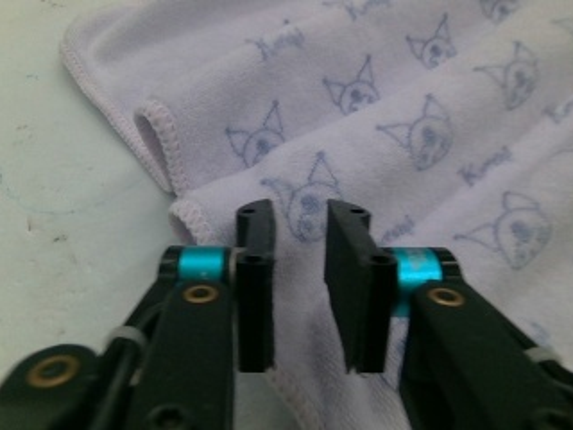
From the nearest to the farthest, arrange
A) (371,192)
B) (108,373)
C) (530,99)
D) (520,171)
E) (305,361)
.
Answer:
(108,373), (305,361), (371,192), (520,171), (530,99)

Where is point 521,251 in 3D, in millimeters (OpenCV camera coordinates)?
(69, 11, 119)

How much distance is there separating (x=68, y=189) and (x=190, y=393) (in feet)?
0.427

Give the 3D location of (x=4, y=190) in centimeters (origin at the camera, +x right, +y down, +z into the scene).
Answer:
(-11.5, -1.0, 15.0)

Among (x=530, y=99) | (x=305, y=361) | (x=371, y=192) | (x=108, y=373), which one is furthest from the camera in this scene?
(x=530, y=99)

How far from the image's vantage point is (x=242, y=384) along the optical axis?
0.101m

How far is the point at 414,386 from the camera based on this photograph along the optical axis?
72mm

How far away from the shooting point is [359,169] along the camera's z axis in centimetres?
12.5

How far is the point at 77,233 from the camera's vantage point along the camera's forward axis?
0.462 feet

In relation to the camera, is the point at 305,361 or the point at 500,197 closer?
the point at 305,361

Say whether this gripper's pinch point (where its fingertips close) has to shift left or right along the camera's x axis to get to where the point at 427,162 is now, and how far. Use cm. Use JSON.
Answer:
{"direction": "right", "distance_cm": 4.6}

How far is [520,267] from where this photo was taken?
0.115 metres

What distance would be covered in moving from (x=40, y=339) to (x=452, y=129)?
0.526ft

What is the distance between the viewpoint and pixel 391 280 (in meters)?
0.078

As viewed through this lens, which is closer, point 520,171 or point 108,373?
point 108,373

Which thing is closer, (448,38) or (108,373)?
(108,373)

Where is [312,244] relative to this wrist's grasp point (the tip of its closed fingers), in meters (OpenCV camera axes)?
(0.005, 0.001, 0.002)

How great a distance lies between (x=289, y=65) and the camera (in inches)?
5.96

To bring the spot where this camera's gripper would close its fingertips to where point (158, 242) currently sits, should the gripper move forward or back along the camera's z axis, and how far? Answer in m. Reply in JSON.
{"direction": "forward", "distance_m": 0.026}

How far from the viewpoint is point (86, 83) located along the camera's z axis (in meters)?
0.173

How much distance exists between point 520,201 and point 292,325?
3.44 inches

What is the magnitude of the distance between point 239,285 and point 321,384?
0.118ft

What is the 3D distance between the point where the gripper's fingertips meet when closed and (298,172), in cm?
2.2

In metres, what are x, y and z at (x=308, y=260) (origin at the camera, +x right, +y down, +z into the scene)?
(0.006, 0.013, 0.116)

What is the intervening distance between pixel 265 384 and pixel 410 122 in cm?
10.0

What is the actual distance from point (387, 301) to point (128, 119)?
137 mm

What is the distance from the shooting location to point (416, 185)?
0.135m
